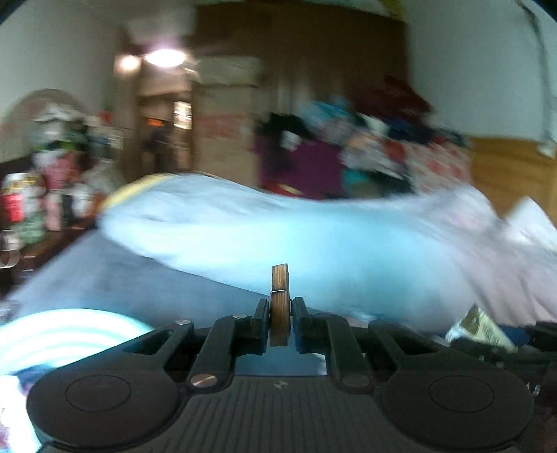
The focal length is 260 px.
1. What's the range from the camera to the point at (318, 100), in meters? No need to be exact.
The camera is 1.78 m from the point at (318, 100).
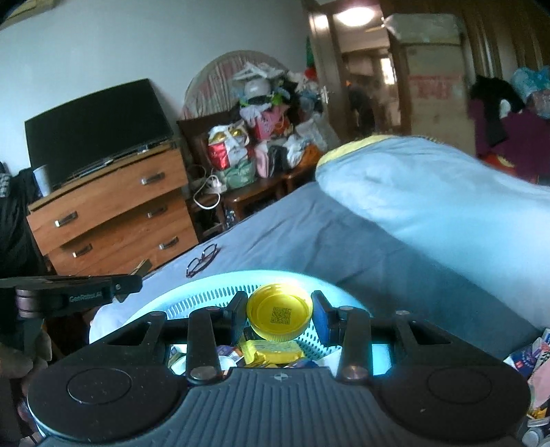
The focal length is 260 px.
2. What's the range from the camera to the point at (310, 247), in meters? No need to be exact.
The camera is 0.67 m from the point at (310, 247).
